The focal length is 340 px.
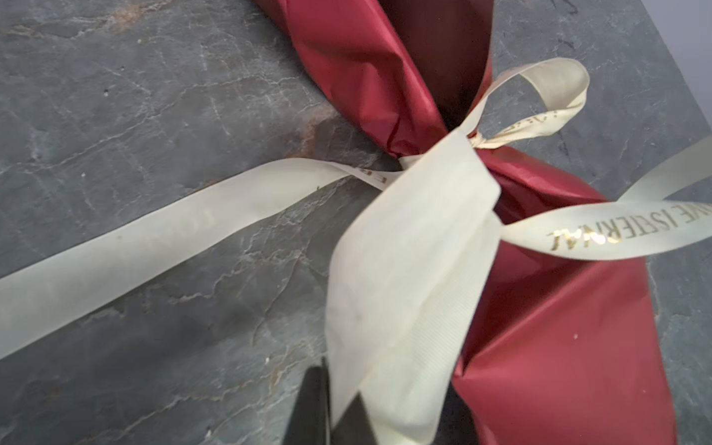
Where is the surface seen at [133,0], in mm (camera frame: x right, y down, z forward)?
(-120, -112, 163)

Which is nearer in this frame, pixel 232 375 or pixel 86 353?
pixel 86 353

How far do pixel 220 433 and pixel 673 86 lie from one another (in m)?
0.647

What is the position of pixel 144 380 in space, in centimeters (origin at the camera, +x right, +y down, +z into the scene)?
(-8.5, 5.9, 13.2)

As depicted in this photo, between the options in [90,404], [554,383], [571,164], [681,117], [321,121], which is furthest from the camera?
[681,117]

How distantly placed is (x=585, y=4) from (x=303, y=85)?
0.429 metres

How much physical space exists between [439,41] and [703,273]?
38.9 centimetres

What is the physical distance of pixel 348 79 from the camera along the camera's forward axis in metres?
0.182

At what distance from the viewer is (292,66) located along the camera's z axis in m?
0.201

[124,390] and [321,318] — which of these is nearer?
[124,390]

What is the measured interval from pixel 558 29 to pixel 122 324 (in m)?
0.464

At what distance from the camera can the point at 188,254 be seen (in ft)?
0.490

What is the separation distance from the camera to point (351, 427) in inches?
2.89

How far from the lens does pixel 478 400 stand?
0.133 metres

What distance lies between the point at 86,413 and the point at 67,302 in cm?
3.9

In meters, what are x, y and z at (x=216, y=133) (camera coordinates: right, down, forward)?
(-0.074, -0.044, 0.168)

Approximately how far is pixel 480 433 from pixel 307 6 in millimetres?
189

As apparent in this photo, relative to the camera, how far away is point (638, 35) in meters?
0.485

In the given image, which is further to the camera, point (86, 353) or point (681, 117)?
point (681, 117)

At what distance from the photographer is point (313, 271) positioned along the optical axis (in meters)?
0.177

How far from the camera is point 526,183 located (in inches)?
7.08

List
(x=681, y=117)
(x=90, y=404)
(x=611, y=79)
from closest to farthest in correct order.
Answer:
(x=90, y=404), (x=611, y=79), (x=681, y=117)

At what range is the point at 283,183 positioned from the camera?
0.591 feet
